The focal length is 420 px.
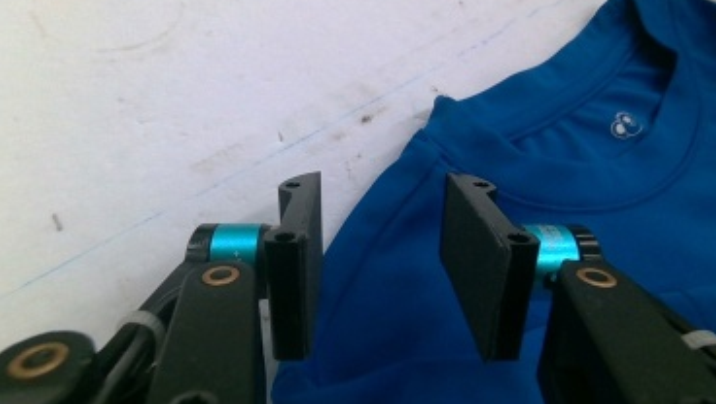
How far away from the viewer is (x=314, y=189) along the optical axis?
0.093m

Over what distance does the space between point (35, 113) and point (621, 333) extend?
15.3 cm

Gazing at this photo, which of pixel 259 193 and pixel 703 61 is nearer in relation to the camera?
pixel 259 193

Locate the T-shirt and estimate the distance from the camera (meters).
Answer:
(557, 166), 0.138 meters

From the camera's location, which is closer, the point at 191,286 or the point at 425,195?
the point at 191,286

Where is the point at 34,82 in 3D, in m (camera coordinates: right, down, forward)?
(-0.100, -0.037, 0.127)

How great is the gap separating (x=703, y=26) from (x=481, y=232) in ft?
0.607

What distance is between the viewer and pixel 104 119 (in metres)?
0.125

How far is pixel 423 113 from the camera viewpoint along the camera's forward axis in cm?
14.9

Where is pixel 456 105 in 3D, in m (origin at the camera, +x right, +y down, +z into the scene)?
(0.029, -0.029, 0.128)

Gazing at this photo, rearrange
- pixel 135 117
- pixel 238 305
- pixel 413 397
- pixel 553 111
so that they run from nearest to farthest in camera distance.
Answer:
pixel 238 305 < pixel 413 397 < pixel 135 117 < pixel 553 111

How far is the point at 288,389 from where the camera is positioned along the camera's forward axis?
9.5 cm

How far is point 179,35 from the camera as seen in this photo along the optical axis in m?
0.146

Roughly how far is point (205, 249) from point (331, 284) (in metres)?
0.040

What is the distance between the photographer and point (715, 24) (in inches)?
7.47

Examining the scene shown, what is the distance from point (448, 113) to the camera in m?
0.127

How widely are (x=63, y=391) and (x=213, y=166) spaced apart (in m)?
0.083

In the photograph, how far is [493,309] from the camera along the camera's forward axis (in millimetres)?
78

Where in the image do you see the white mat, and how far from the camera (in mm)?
(129, 117), 127 mm
